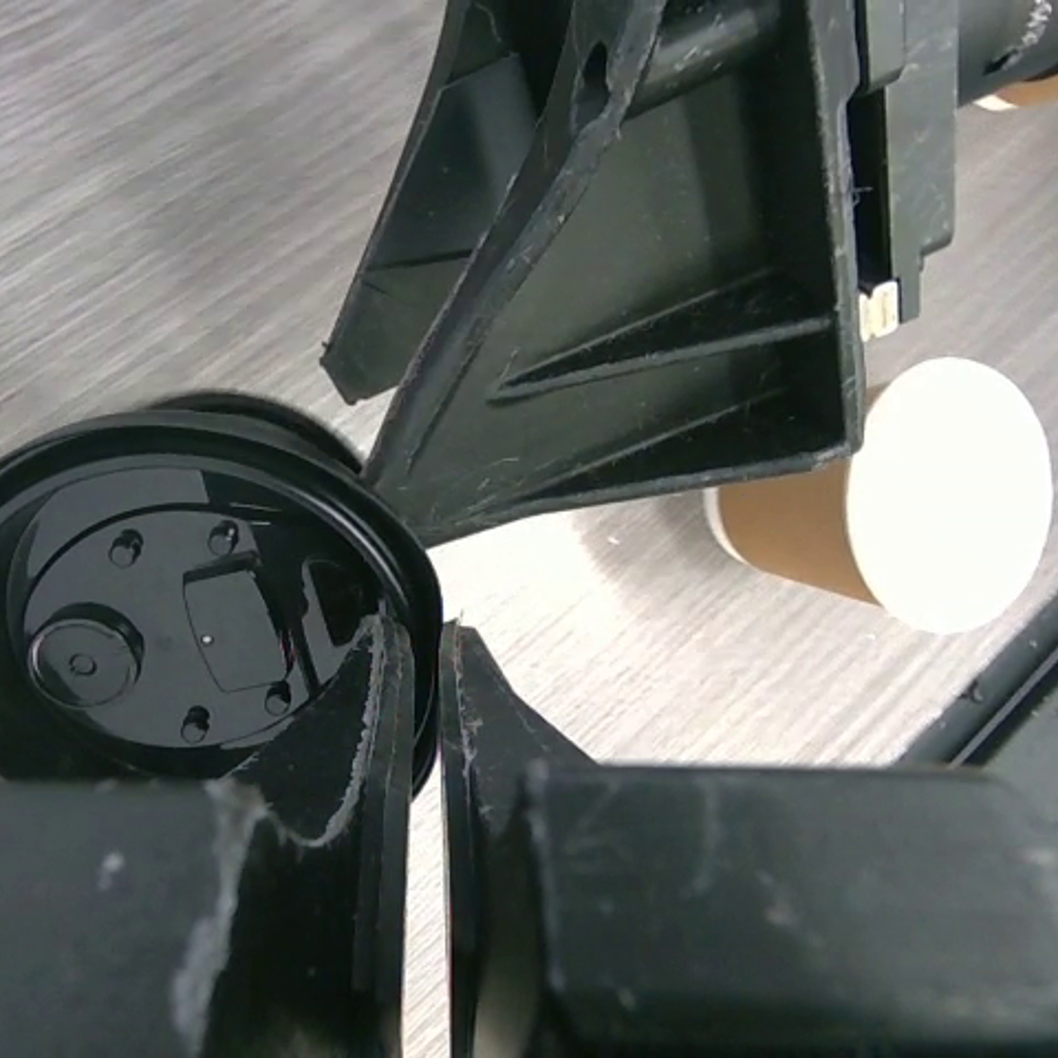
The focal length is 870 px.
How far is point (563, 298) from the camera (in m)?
0.122
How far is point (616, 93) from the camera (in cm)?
9.8
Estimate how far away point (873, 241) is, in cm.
12.6
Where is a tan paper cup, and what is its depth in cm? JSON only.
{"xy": [922, 527], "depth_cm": 27.3}
